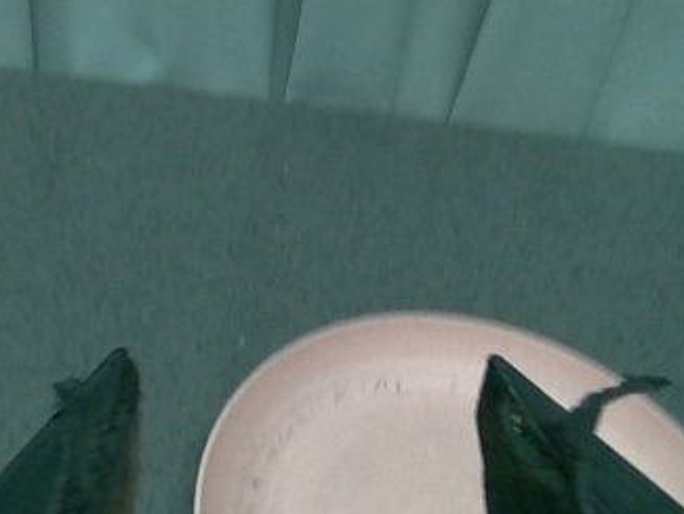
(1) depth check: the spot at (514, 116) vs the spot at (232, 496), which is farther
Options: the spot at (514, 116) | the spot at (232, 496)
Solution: the spot at (514, 116)
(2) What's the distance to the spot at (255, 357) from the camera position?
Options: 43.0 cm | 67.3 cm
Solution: 43.0 cm
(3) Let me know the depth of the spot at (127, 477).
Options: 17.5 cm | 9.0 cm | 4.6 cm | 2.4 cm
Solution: 9.0 cm
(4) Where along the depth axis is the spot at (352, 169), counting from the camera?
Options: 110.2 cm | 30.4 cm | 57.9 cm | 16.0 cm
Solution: 57.9 cm
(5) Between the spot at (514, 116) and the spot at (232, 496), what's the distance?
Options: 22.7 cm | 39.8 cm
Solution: 39.8 cm
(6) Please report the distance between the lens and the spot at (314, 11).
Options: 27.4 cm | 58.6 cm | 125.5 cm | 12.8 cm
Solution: 58.6 cm
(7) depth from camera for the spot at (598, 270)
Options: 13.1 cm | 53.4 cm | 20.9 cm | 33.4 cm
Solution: 53.4 cm
